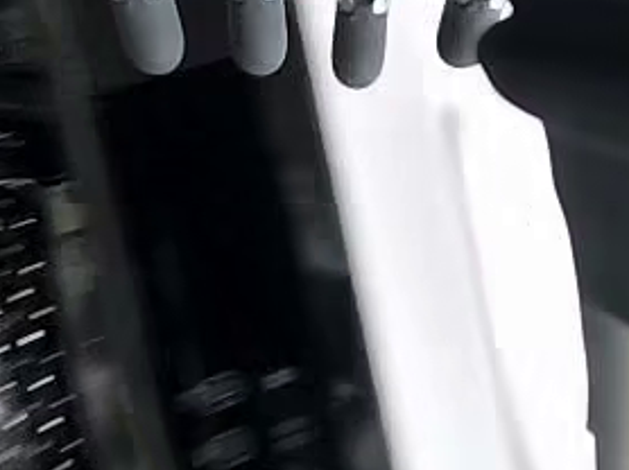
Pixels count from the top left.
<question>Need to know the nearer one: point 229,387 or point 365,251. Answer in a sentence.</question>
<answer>Point 365,251 is closer to the camera.</answer>
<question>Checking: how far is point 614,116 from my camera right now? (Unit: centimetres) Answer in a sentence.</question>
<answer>It's roughly 6.3 cm from the lens.</answer>
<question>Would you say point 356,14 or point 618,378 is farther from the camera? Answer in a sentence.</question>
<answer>I'd go with point 356,14.</answer>
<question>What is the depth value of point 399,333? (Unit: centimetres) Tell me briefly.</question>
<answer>25.4 cm from the camera.</answer>
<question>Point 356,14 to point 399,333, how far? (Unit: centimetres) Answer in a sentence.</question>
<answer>I get 13.3 cm.</answer>
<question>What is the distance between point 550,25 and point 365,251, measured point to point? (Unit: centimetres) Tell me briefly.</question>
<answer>Somewhere around 19.0 cm.</answer>
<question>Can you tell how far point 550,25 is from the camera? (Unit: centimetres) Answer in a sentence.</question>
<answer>Its depth is about 6.5 cm.</answer>
